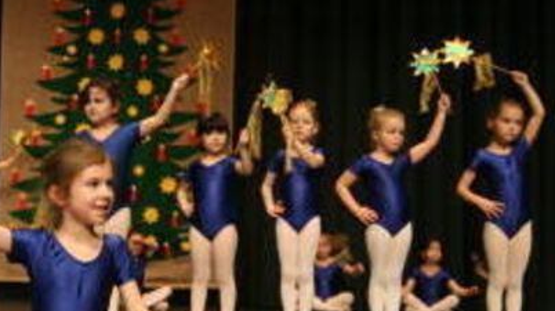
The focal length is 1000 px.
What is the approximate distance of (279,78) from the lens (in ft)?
30.2

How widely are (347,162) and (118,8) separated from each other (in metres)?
2.53

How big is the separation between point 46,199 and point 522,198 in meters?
3.24

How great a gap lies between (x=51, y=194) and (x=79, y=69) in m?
6.38

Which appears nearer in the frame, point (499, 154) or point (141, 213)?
point (499, 154)

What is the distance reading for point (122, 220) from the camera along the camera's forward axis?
5234 mm

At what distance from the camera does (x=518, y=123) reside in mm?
5549

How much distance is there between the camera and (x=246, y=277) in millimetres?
9048

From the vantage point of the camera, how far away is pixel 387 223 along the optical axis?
217 inches

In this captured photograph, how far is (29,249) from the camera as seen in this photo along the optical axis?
285 centimetres

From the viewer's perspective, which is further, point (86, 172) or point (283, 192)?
point (283, 192)

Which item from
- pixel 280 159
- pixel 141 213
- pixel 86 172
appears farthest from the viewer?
pixel 141 213

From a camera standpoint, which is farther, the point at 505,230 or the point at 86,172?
the point at 505,230

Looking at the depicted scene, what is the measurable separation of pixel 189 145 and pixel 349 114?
1477mm

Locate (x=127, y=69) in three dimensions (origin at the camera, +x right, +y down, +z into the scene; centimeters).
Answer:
(-137, -78, 911)

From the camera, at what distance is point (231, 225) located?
557 cm

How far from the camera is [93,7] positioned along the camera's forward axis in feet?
30.2

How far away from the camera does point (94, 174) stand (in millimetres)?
2823

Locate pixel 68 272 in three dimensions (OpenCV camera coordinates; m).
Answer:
(-0.60, 0.34, 2.86)

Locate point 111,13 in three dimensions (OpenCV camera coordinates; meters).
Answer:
(-1.54, -1.32, 9.20)

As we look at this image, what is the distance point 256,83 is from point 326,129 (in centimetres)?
77

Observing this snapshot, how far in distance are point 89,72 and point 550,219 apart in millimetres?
4318

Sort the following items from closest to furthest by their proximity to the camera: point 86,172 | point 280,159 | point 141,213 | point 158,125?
point 86,172
point 158,125
point 280,159
point 141,213
